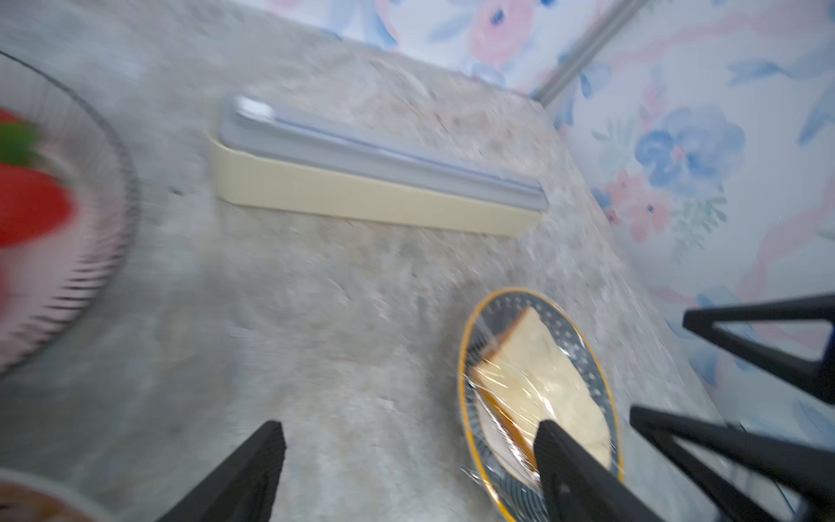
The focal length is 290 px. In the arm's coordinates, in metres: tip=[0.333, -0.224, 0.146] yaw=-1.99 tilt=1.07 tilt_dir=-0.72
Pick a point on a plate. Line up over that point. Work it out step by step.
Plate: pixel (588, 361)
Spot straight below the gripper: (319, 438)
Offset right in the image ≈ 0.279 m
Offset up in the image ≈ 0.071 m
Image right, in the arm's axes = (cos(yaw), sin(yaw)) = (cos(-1.99), sin(-1.99)) = (-0.407, -0.913)
Image up, in the arm's axes = (-sin(yaw), cos(yaw)) = (0.913, -0.407)
Move = offset right · image right + offset up · image up = 0.279 · (-0.407, -0.913) + 0.071 · (0.913, -0.407) = (-0.049, -0.284) m
Target = tip + move = (0.333, -0.224) + (-0.049, -0.284) = (0.284, -0.508) m
Distance to move = √((-0.049)² + (-0.284)²) = 0.288 m
Already lined up (within 0.02 m)? 0.288 ≥ 0.02, so no
